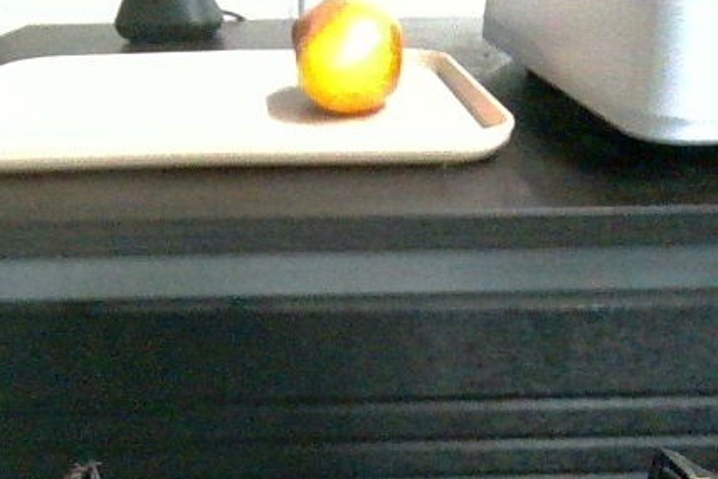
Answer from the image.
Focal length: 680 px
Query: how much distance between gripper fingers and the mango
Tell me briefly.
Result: 0.293m away.
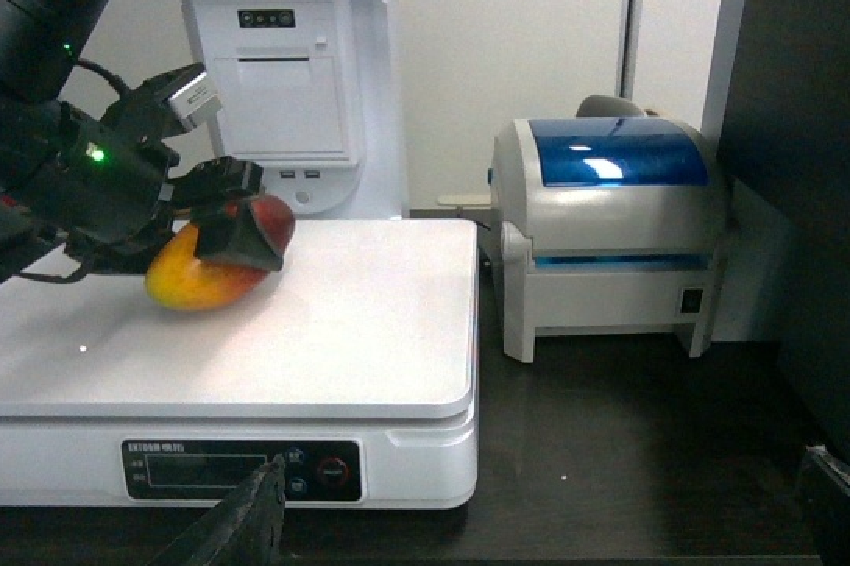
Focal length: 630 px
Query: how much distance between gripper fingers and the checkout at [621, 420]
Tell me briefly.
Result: 0.378m away.
